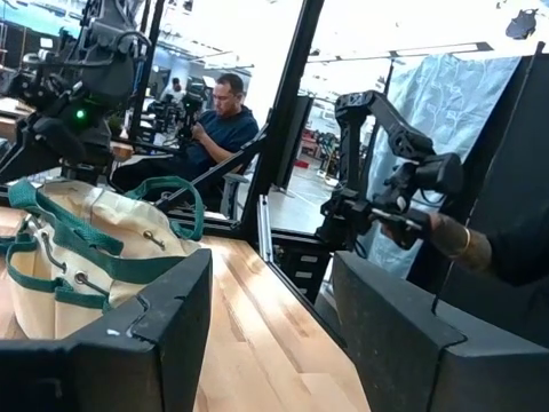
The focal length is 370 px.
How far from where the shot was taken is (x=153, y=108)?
2.120m

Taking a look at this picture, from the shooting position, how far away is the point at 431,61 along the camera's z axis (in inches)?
89.02

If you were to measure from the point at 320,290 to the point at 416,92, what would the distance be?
5.959 feet

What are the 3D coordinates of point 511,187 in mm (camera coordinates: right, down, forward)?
(1148, -92, 1909)

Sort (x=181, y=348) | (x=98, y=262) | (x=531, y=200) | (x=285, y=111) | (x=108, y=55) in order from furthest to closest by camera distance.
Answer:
(x=531, y=200)
(x=285, y=111)
(x=108, y=55)
(x=98, y=262)
(x=181, y=348)

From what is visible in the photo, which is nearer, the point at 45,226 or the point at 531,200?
the point at 45,226

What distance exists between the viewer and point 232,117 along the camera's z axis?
215.0cm

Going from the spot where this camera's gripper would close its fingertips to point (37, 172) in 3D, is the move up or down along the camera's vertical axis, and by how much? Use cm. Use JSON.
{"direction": "up", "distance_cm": 6.1}

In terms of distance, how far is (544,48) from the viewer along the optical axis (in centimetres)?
183.6

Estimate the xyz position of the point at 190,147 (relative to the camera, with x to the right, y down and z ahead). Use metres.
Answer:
(-0.446, -0.310, 1.927)

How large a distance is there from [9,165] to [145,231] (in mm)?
258

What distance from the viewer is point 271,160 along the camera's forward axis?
79.2 centimetres

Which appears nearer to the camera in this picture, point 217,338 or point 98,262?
point 98,262

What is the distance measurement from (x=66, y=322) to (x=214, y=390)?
0.577 ft

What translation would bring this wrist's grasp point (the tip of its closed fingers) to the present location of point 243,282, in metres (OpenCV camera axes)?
(-0.053, 0.106, 0.505)

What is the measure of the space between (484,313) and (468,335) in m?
2.109

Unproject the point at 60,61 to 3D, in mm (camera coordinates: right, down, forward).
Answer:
(-255, -172, 417)

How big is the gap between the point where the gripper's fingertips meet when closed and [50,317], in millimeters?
228

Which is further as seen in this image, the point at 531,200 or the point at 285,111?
the point at 531,200

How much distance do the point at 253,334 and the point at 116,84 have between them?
0.353 metres

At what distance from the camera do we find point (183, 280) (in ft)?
0.270

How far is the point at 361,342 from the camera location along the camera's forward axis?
0.088 meters

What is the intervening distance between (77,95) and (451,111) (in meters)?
2.133

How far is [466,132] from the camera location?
2048mm

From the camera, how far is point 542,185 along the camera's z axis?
1.793m

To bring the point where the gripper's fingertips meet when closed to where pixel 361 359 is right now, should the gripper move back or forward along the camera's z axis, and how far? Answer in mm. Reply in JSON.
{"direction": "back", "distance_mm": 21}

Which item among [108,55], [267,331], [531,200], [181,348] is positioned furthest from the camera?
[531,200]
